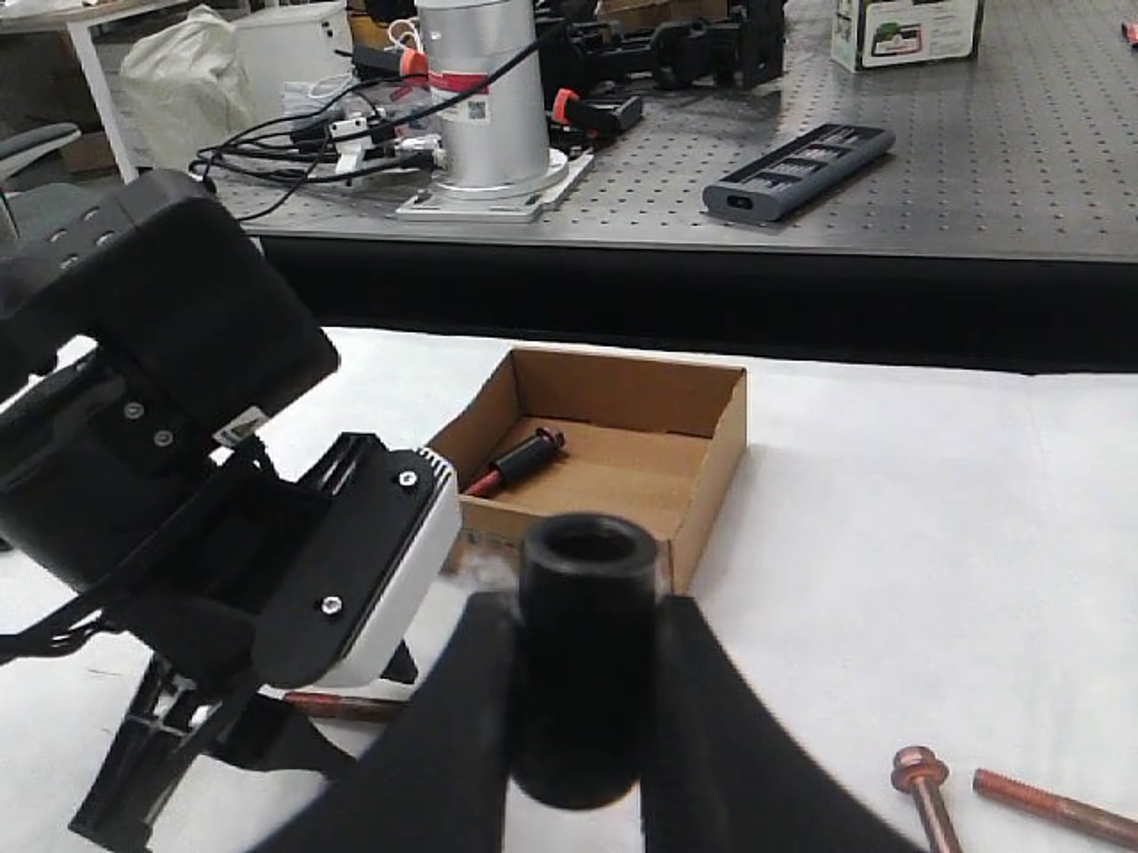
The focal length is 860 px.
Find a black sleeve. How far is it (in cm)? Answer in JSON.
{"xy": [584, 603], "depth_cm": 9.9}
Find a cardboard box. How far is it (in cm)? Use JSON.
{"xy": [712, 464], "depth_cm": 43.3}
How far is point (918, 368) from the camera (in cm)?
56.4
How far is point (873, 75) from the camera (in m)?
0.990
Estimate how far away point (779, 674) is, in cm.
37.0
